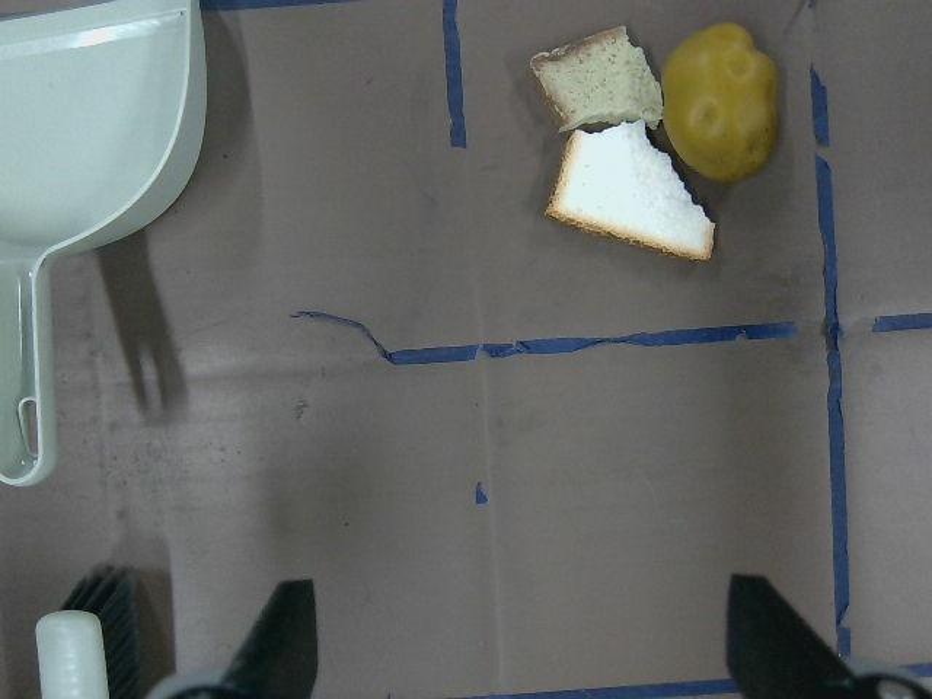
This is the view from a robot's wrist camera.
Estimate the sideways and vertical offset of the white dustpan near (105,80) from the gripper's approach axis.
Go 24.8 cm left and 20.0 cm up.
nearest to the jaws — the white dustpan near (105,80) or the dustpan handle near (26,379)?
The dustpan handle is closer.
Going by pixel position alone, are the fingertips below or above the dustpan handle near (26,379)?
The fingertips appear below the dustpan handle near (26,379) in the camera image.
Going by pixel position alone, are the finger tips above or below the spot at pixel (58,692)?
The finger tips appear above the spot at pixel (58,692) in the frame.
